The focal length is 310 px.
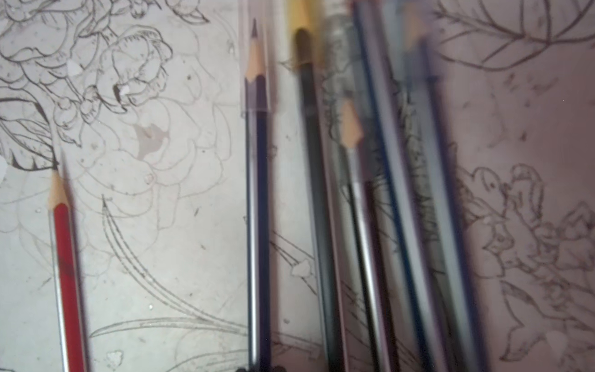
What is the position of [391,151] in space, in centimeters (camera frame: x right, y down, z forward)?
(2.7, -0.9, 9.7)

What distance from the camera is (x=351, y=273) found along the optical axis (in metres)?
0.095

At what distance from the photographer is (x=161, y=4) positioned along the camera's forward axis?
112mm

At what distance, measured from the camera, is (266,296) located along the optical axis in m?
0.095

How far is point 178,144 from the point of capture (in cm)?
10.6

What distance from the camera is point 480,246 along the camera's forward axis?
93 mm

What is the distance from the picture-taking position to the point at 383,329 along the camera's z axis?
0.299 ft

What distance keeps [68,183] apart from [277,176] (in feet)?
0.269

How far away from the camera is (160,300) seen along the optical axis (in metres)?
0.100

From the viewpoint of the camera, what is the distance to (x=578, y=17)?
0.322 feet

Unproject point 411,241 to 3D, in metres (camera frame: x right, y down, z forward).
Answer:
(0.032, 0.015, 0.093)

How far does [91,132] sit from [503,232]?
0.460ft

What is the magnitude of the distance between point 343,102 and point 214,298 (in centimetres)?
7.3

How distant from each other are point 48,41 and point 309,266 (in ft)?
0.431

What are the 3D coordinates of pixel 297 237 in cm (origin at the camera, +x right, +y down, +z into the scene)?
(-0.1, 1.6, 9.8)

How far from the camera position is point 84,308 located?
103 mm

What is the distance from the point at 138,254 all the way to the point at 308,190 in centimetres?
6.4
